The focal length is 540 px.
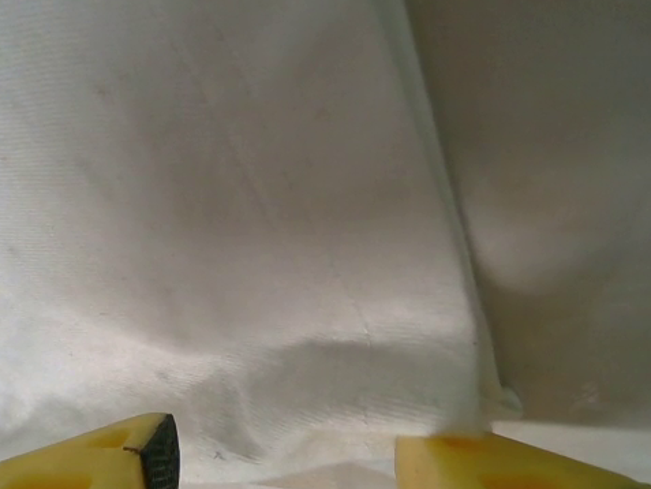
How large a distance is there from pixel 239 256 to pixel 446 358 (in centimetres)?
3.5

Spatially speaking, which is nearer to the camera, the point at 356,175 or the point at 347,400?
the point at 356,175

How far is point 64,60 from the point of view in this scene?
6.4 cm

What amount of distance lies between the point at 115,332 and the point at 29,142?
1.71 inches

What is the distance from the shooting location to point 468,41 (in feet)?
0.177

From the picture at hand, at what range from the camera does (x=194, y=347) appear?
0.332 feet

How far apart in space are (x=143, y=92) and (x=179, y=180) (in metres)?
0.013

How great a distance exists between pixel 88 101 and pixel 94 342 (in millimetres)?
59

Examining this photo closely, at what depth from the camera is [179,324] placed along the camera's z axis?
0.318 feet

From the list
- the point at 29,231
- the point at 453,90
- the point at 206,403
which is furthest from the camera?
the point at 206,403

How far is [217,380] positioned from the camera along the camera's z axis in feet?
0.346

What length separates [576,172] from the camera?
0.061m

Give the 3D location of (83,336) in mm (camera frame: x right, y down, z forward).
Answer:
(-50, 19, 108)

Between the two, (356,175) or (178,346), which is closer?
(356,175)

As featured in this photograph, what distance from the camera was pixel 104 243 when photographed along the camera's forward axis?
0.086 meters

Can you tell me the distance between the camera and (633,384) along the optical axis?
0.269 feet

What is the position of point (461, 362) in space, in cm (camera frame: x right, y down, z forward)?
(2.0, 1.8, 8.3)

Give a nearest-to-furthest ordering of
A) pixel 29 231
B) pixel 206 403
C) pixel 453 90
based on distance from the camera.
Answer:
pixel 453 90 < pixel 29 231 < pixel 206 403

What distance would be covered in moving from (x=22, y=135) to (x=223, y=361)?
5.3cm

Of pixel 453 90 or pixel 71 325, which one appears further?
pixel 71 325

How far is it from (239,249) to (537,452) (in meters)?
0.051

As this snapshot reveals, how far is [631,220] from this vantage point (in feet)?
0.209

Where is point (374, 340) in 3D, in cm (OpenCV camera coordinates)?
(0.8, 1.5, 8.7)
